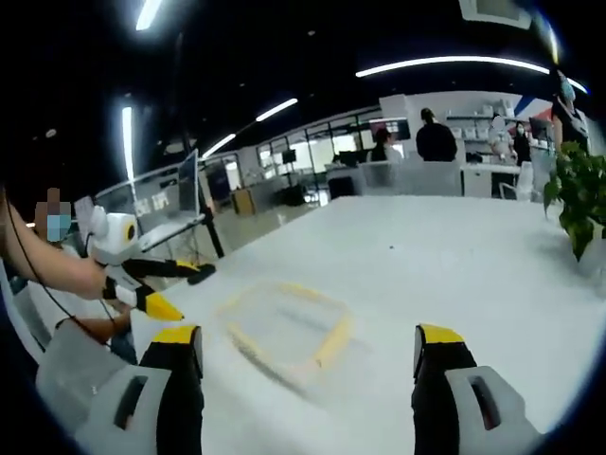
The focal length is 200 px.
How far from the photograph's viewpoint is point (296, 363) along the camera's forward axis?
231 millimetres

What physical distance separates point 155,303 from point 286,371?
18.5 cm

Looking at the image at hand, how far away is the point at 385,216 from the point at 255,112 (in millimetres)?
4937

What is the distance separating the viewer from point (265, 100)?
3.921m

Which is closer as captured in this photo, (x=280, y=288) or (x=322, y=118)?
(x=280, y=288)

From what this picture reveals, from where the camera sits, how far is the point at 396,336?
23.4cm

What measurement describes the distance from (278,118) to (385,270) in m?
6.006

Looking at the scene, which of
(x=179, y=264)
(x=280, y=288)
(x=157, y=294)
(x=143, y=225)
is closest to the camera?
(x=157, y=294)

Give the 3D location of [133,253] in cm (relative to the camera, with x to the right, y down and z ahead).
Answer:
(-28.0, 3.2, 23.6)

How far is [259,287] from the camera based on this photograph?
439mm

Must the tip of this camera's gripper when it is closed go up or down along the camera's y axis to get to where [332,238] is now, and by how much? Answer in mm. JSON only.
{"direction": "up", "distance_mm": 41}

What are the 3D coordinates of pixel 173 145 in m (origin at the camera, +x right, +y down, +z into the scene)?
(-3.458, -2.305, 4.033)

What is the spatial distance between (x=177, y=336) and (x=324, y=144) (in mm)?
5738

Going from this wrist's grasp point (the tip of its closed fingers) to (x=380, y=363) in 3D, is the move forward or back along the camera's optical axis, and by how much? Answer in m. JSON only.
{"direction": "forward", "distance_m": 0.074}

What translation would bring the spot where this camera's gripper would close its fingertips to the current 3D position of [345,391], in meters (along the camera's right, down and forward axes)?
(0.034, 0.127, 0.049)

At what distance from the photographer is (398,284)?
341mm

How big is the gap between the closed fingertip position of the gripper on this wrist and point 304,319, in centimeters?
20.8

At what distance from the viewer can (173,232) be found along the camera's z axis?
58.3 centimetres

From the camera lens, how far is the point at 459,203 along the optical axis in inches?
27.04

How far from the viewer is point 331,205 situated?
1069 millimetres

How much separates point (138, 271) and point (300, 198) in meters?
4.775

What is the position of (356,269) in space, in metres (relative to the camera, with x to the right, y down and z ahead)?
(0.111, 0.079, 0.428)

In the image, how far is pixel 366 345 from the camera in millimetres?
236

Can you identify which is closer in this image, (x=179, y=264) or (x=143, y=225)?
(x=179, y=264)

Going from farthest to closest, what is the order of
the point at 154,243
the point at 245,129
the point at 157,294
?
the point at 245,129, the point at 154,243, the point at 157,294

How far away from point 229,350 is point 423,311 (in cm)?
31.5
